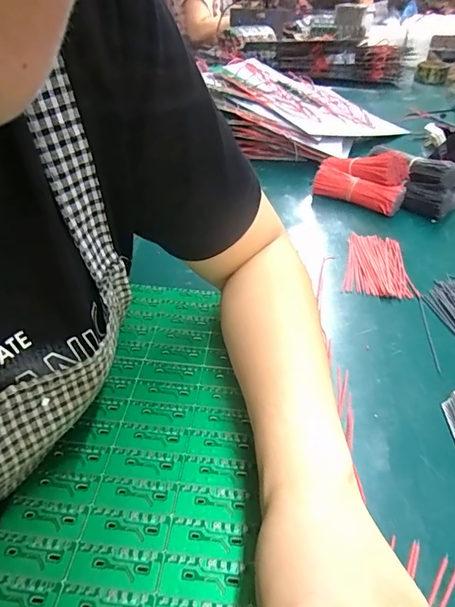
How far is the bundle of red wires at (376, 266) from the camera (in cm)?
47.9
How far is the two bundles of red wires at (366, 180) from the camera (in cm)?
59.9
